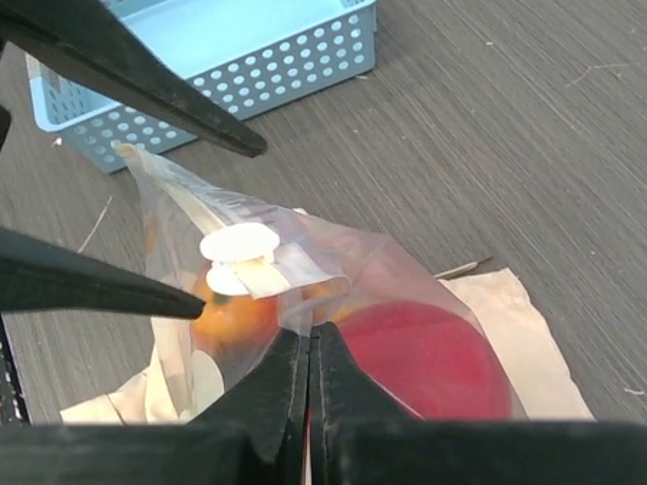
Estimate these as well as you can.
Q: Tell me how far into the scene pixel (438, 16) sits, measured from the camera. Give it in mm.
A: The depth is 536 millimeters.
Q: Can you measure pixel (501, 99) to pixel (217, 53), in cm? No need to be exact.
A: Around 27 centimeters.
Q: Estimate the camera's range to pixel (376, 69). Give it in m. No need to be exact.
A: Maybe 0.52 meters.
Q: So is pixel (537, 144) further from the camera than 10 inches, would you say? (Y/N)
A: Y
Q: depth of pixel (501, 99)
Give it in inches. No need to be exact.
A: Pixel (501, 99) sits about 19 inches away.
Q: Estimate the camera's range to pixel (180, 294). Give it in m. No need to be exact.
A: I'd say 0.17 meters.
